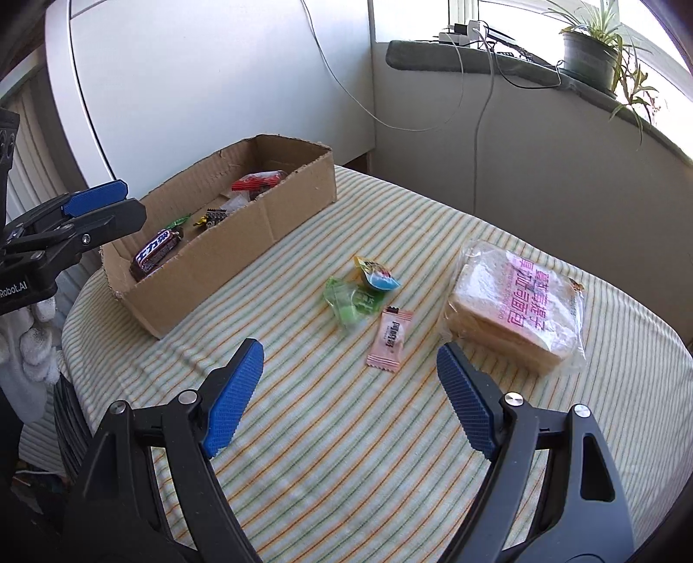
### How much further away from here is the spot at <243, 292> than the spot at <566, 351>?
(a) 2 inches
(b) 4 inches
(b) 4 inches

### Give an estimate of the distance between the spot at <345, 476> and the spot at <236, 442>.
3 inches

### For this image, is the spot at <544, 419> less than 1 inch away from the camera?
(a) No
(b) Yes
(a) No

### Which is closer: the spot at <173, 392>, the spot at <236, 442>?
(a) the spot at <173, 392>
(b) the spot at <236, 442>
(b) the spot at <236, 442>

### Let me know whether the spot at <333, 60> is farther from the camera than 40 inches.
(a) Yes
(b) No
(b) No

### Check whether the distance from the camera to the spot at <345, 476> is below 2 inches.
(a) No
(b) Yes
(a) No

